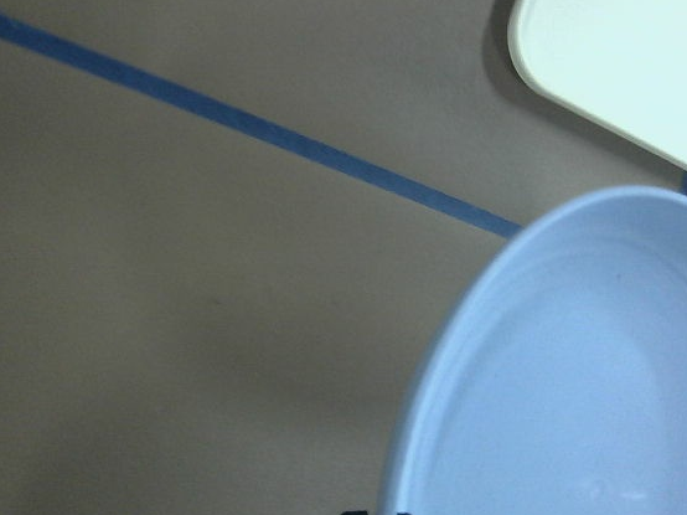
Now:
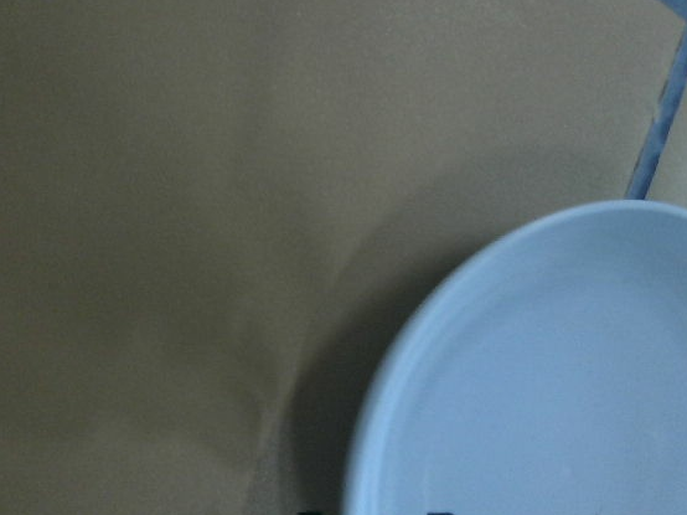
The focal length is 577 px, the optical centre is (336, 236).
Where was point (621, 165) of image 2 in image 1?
hidden
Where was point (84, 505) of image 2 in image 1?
out of view
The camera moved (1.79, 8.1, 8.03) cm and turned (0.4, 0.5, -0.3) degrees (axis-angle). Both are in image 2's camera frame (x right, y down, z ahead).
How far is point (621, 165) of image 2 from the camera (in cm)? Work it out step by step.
In image 1: hidden, so can't triangulate
Estimated depth: about 22.6 cm
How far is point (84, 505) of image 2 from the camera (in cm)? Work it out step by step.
In image 1: out of view, so can't triangulate
Estimated depth: about 16.5 cm
